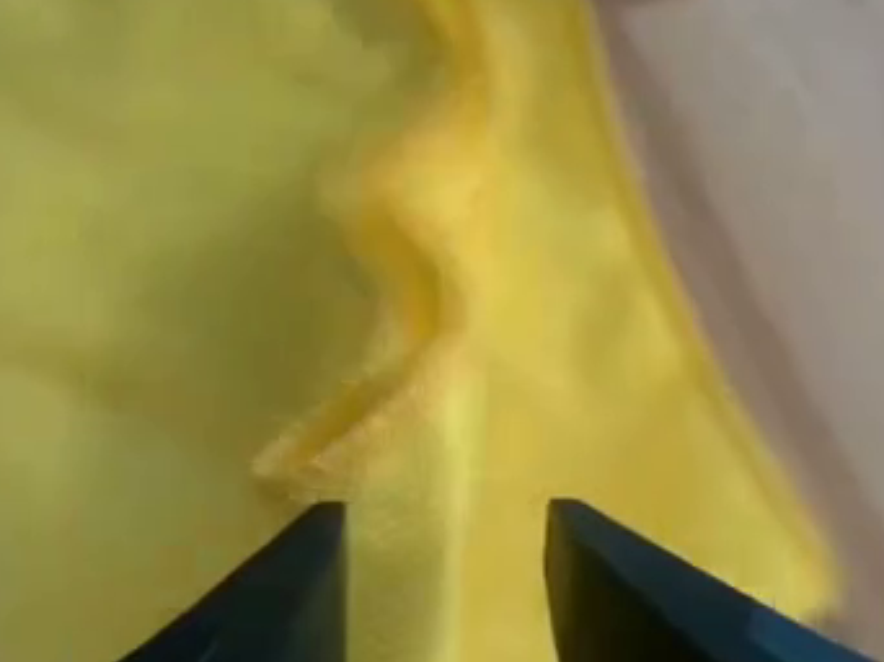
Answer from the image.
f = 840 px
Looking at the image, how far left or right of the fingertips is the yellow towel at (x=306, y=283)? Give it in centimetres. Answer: 2.6 cm to the left
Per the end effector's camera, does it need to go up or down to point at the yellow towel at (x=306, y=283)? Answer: up
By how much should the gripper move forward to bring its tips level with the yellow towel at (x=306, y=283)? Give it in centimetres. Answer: 9.1 cm
